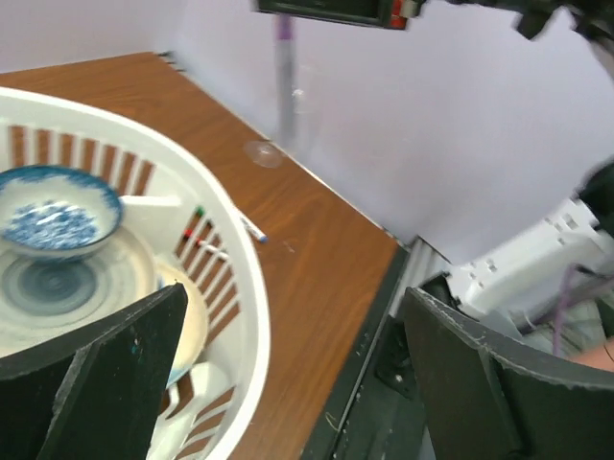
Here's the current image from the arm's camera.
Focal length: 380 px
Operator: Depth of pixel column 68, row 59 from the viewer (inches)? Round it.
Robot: 27 inches.
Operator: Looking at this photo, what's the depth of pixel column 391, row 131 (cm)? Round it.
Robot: 78 centimeters.
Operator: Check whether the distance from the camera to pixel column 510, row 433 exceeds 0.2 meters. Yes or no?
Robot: No.
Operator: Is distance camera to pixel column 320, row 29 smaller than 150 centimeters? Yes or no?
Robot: Yes.
